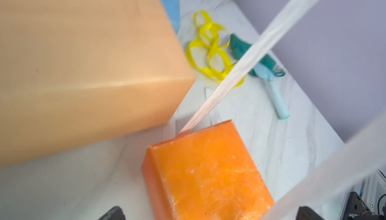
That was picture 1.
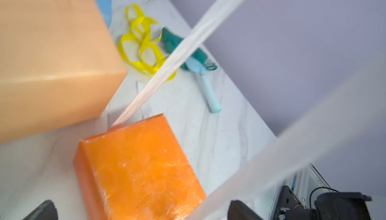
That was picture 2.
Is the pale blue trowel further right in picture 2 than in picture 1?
no
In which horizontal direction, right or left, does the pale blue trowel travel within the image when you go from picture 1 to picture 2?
left
